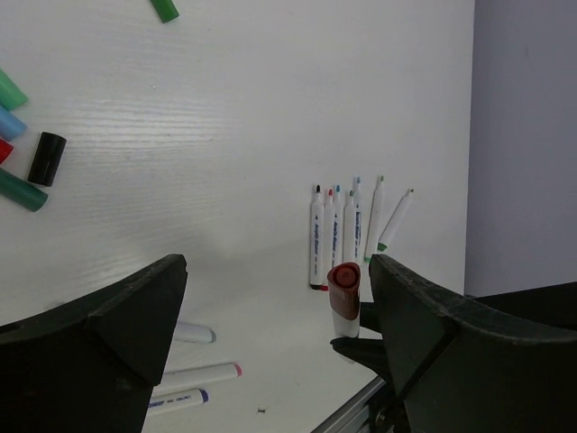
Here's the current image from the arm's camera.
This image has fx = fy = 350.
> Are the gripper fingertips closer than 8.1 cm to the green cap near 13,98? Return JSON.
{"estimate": false}
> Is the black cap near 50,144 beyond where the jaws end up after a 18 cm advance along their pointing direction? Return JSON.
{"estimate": false}
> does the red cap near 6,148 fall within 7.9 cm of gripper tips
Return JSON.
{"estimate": false}
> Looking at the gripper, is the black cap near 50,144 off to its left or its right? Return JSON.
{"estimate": "left"}
